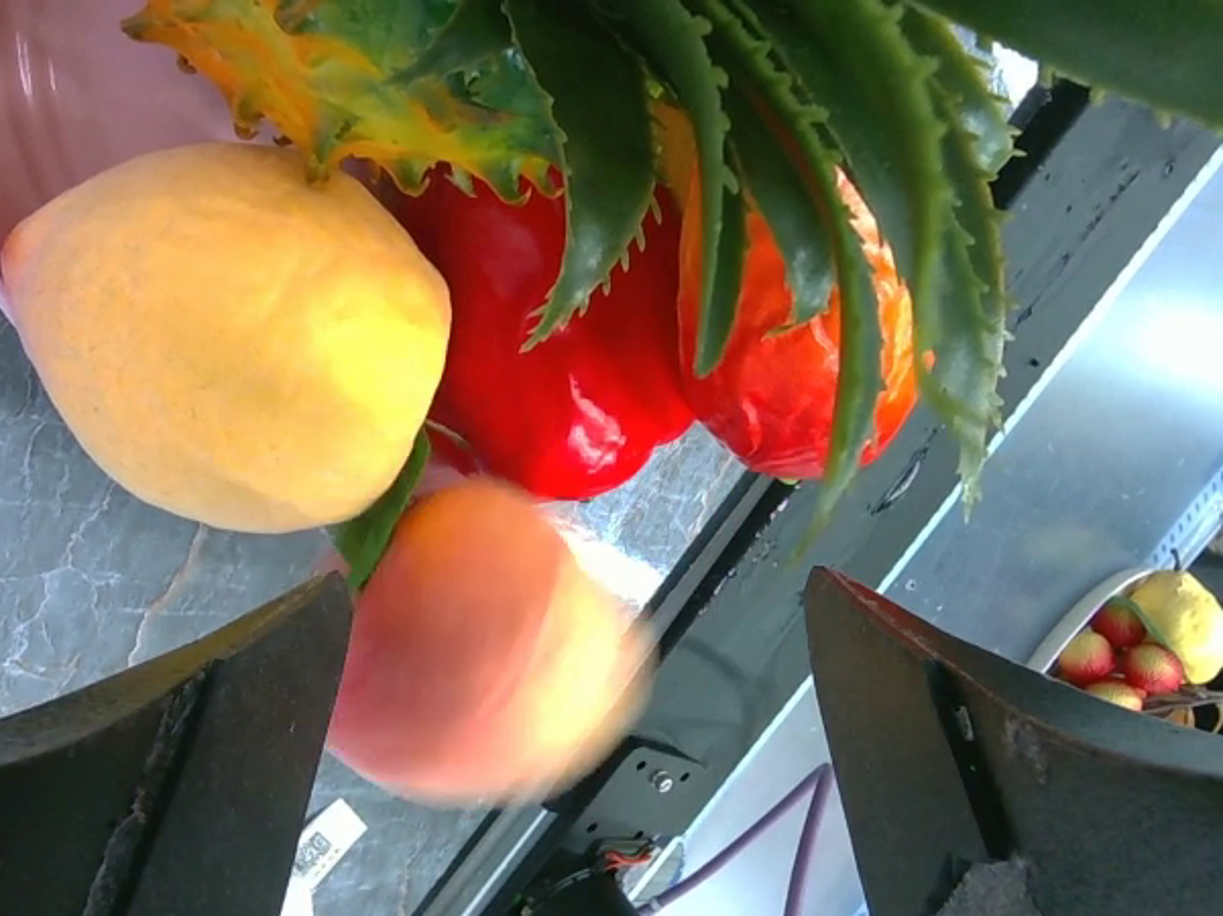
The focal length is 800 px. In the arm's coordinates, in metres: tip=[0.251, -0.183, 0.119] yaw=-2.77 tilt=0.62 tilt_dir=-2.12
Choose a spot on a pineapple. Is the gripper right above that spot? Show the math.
Pineapple: at (501, 90)
Going straight down, the gripper lands at: (508, 519)
Gap right in the picture ≈ -0.010 m
Gap up in the picture ≈ 0.084 m
Picture right, in the arm's axes = (cos(yaw), sin(yaw)) = (cos(-2.77), sin(-2.77)) = (-0.932, -0.363)
Picture up, in the arm's axes = (-sin(yaw), cos(yaw)) = (0.363, -0.932)
Move = gap right × picture right + gap up × picture up = -0.010 × (-0.932, -0.363) + 0.084 × (0.363, -0.932) = (0.040, -0.075) m
Target = tip + move = (0.251, -0.183) + (0.040, -0.075) = (0.291, -0.258) m
Length of the move = √(0.040² + (-0.075)²) = 0.085 m
Lined up (within 0.02 m)? 0.085 ≥ 0.02, so no
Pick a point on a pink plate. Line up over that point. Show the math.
Pink plate: at (39, 96)
Going straight down, the gripper lands at: (508, 519)
Gap right in the picture ≈ -0.065 m
Gap up in the picture ≈ 0.081 m
Picture right, in the arm's axes = (cos(yaw), sin(yaw)) = (cos(-2.77), sin(-2.77)) = (-0.932, -0.363)
Picture up, in the arm's axes = (-sin(yaw), cos(yaw)) = (0.363, -0.932)
Move = gap right × picture right + gap up × picture up = -0.065 × (-0.932, -0.363) + 0.081 × (0.363, -0.932) = (0.090, -0.052) m
Target = tip + move = (0.251, -0.183) + (0.090, -0.052) = (0.341, -0.235) m
Length of the move = √(0.090² + (-0.052)²) = 0.104 m
Already lined up (within 0.02 m)? 0.104 ≥ 0.02, so no
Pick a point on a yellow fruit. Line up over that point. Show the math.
Yellow fruit: at (235, 324)
Going straight down, the gripper lands at: (508, 519)
Gap right in the picture ≈ -0.044 m
Gap up in the picture ≈ 0.049 m
Picture right, in the arm's axes = (cos(yaw), sin(yaw)) = (cos(-2.77), sin(-2.77)) = (-0.932, -0.363)
Picture up, in the arm's axes = (-sin(yaw), cos(yaw)) = (0.363, -0.932)
Move = gap right × picture right + gap up × picture up = -0.044 × (-0.932, -0.363) + 0.049 × (0.363, -0.932) = (0.059, -0.030) m
Target = tip + move = (0.251, -0.183) + (0.059, -0.030) = (0.310, -0.213) m
Length of the move = √(0.059² + (-0.030)²) = 0.066 m
Already lined up (within 0.02 m)? 0.066 ≥ 0.02, so no
